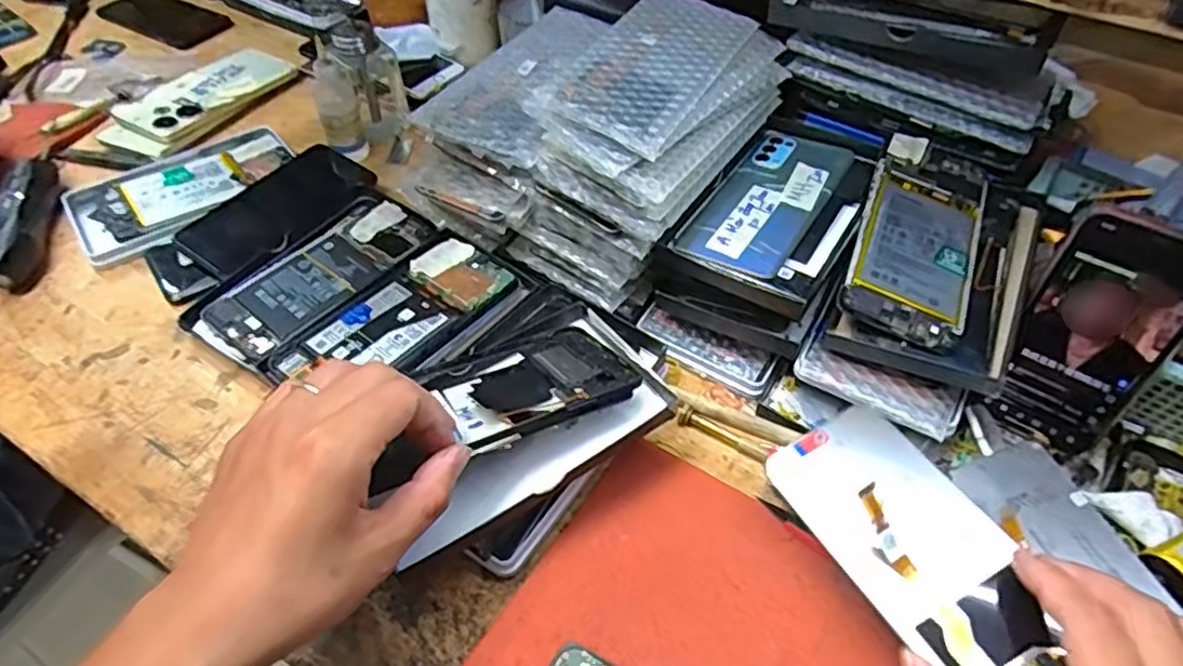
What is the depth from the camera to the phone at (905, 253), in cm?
44.4
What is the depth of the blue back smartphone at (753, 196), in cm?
48.4
